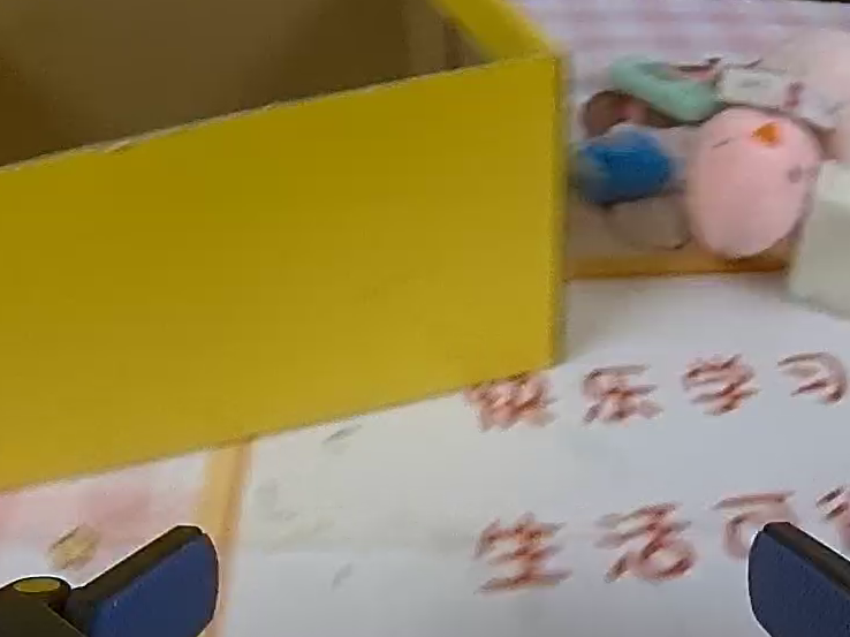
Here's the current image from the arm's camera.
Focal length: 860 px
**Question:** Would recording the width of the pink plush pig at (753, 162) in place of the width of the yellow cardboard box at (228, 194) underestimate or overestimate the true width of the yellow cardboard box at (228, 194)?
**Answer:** Underestimate

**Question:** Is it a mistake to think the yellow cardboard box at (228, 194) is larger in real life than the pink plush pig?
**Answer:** No

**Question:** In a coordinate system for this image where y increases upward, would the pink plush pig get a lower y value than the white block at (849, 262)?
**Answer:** No

